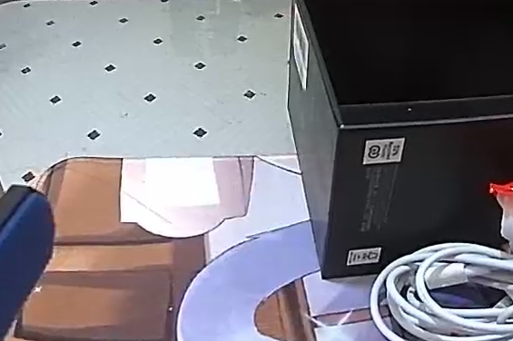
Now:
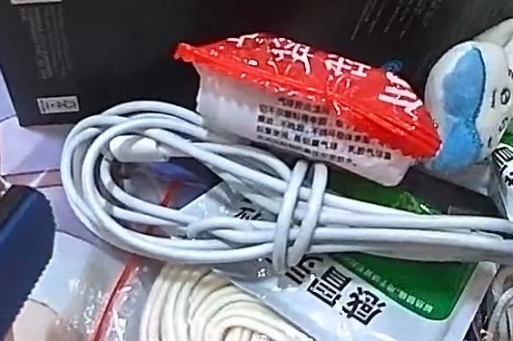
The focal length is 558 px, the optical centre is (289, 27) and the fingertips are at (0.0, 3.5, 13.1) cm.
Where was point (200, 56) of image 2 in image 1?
[505, 190]
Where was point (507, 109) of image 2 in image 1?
out of view
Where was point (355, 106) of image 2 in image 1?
out of view
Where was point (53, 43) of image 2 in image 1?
[380, 199]
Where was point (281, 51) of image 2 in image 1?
out of view
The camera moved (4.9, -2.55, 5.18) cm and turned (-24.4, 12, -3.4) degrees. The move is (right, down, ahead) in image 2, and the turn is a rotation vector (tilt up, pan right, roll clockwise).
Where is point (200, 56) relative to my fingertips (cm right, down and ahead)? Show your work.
In image 1: (505, 190)
Lens distortion: too large to triangulate
Depth ≈ 12.6 cm
Right of the camera = (x - centre x) · depth / focal length = (200 - 289) · 12.6 / 558 = -2.0 cm
Down from the camera = (y - centre y) · depth / focal length = (56 - 27) · 12.6 / 558 = 0.7 cm
From the fingertips = (right, down, depth) - fingertips = (-2.0, 0.7, 12.6) - (0.0, 3.5, 13.1) = (-2.0, -2.8, -0.5) cm
If I closed now, would that point be between the fingertips? no
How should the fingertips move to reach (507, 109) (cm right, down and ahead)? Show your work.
In image 1: out of view, so can't triangulate
Depth ≈ 15.8 cm
Right of the camera ≈ 6.6 cm
Down from the camera ≈ 2.5 cm
From the fingertips = (right, down, depth) - fingertips = (6.6, 2.5, 15.8) - (0.0, 3.5, 13.1) = (6.6, -1.0, 2.7) cm
If I closed now, would that point be between the fingertips? no
